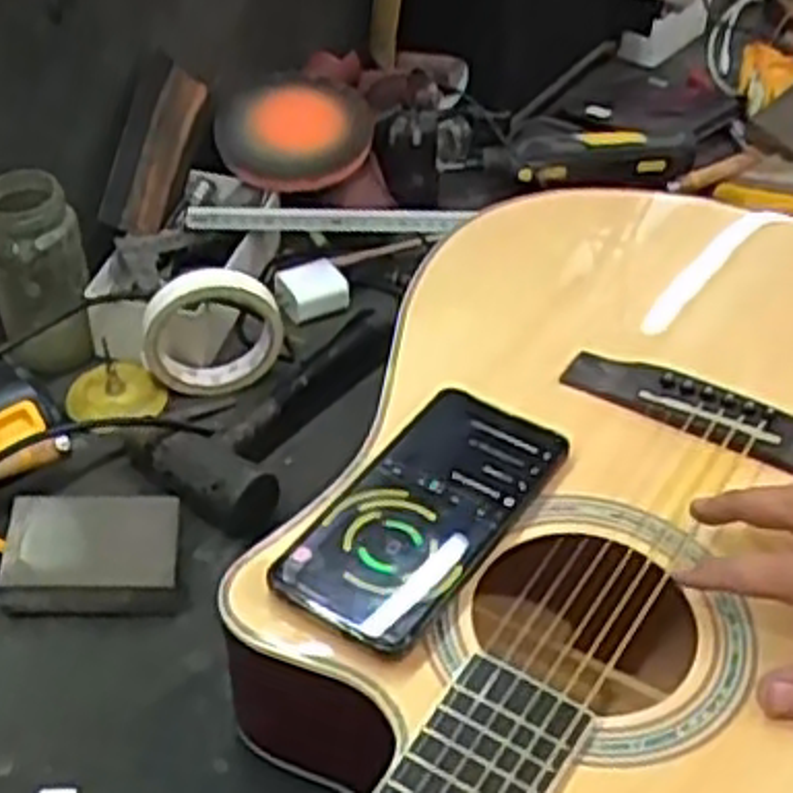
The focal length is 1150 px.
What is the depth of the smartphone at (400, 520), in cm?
55.4
